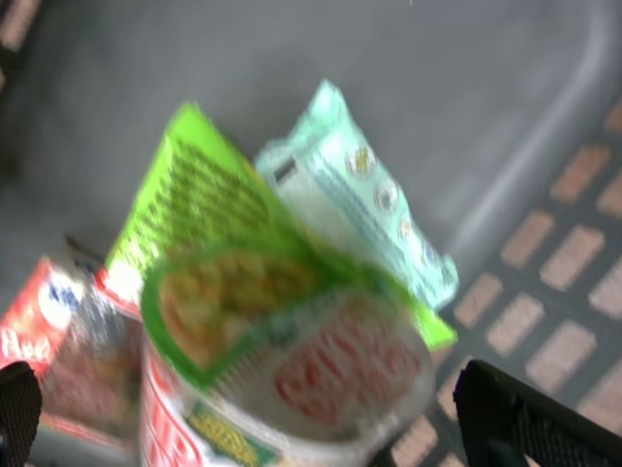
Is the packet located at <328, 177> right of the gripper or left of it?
right
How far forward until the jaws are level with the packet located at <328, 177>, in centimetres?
9.2
